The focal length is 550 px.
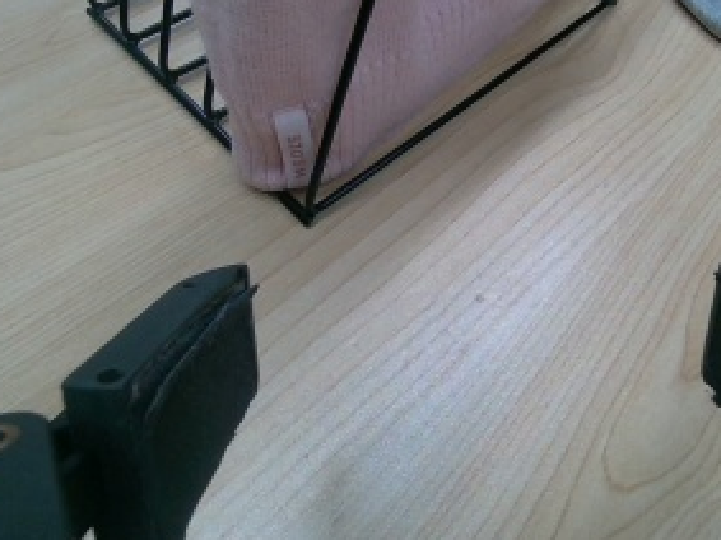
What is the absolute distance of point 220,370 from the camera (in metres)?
0.086

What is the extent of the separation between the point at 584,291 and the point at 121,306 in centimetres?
15.4

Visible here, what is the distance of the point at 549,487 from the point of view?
0.498ft

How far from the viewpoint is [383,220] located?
200mm

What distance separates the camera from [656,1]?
254 millimetres

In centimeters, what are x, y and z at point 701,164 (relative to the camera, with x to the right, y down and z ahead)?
(13.5, -4.2, 20.3)

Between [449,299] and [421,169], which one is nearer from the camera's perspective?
[449,299]

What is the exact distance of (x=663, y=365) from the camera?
166 mm

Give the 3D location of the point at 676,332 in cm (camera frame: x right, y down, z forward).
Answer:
(10.3, 2.1, 17.1)

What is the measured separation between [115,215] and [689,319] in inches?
7.98

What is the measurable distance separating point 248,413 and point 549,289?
4.10 inches

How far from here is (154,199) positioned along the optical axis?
0.692 ft

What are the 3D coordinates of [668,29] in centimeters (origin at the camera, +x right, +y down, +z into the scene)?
(14.6, -11.4, 24.4)

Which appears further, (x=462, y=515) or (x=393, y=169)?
(x=393, y=169)

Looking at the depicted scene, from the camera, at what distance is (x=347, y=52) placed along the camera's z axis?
0.160 metres

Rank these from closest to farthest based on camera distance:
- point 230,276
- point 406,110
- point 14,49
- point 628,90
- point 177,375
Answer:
point 177,375 < point 230,276 < point 406,110 < point 628,90 < point 14,49

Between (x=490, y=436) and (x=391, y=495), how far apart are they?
0.033 m

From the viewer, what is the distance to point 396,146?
0.216 metres

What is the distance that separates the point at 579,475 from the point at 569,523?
0.013 m

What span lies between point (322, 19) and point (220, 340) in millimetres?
99

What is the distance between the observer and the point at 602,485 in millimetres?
151

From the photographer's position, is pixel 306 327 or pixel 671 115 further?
pixel 671 115

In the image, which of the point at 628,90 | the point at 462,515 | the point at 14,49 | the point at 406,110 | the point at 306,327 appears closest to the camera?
the point at 462,515
